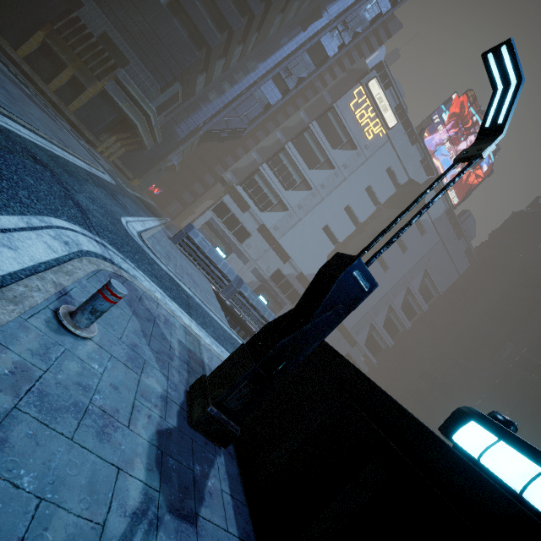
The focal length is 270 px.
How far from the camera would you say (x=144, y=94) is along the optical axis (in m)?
24.7

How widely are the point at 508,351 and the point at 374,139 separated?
50.5m

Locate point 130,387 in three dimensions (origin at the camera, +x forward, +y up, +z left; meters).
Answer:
(2.89, -1.25, 1.50)

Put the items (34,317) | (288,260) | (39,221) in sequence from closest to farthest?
(34,317), (39,221), (288,260)

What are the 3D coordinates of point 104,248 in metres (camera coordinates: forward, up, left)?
(5.75, 0.48, 3.53)

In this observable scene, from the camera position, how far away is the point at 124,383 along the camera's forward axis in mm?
2863

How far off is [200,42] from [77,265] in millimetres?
31770

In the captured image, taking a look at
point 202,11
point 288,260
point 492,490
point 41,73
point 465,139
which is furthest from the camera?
point 465,139

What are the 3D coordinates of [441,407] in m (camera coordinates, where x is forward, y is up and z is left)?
(53.00, -26.91, -33.54)

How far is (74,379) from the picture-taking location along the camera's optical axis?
233 centimetres

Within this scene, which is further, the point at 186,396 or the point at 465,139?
the point at 465,139

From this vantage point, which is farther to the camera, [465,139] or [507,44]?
[465,139]

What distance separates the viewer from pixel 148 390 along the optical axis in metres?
3.13

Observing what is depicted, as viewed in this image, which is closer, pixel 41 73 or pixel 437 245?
pixel 41 73

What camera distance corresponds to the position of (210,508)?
8.23 ft

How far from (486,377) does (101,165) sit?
71.2 meters

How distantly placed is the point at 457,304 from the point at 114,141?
76746 mm

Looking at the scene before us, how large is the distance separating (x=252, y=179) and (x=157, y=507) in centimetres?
4832

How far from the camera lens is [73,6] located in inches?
894

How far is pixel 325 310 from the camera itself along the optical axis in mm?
3658

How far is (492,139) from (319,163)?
1956 inches

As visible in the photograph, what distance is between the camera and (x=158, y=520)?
78.0 inches

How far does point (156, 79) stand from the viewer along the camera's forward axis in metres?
25.3
